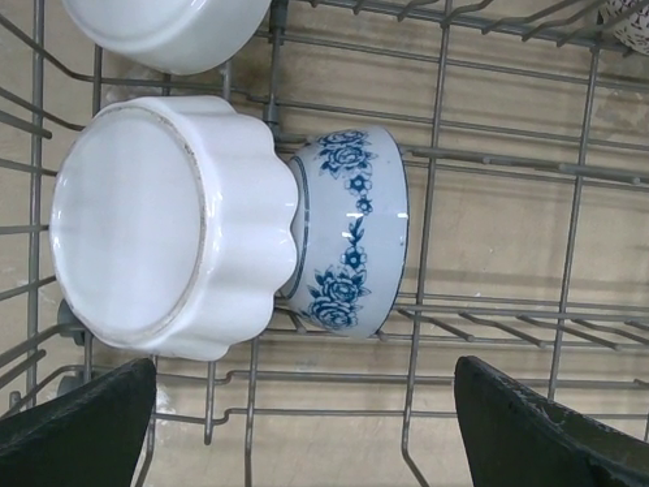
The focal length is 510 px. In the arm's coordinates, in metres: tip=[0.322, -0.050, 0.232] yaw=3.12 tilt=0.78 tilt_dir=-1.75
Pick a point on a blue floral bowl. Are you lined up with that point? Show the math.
Blue floral bowl: at (349, 229)
Spot straight below the gripper: (268, 298)
Offset right in the picture ≈ 0.030 m
Offset up in the picture ≈ 0.044 m
Picture right, in the arm's axes = (cos(yaw), sin(yaw)) = (cos(3.12), sin(3.12)) = (-1.000, 0.022)
Picture up, in the arm's axes = (-sin(yaw), cos(yaw)) = (-0.022, -1.000)
Move = offset right * picture right + offset up * picture up = 0.030 * (-1.000, 0.022) + 0.044 * (-0.022, -1.000) = (-0.031, -0.043) m
Goal = tip + move = (0.322, -0.050) + (-0.031, -0.043) = (0.291, -0.093) m
Distance to move = sqrt((-0.031)^2 + (-0.043)^2) = 0.053 m
Lined up (within 0.02 m)? 0.053 >= 0.02, so no
